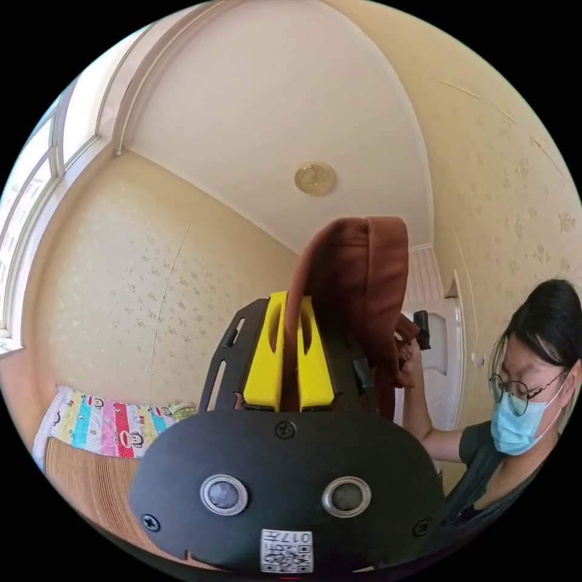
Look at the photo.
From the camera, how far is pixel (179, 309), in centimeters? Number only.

169.8

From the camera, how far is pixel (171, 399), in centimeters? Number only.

141.8

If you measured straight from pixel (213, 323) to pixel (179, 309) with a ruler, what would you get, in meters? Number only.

0.466

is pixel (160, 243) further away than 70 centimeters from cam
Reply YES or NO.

YES

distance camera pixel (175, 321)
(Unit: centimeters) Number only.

165.2

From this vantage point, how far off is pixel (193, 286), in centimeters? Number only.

185.6

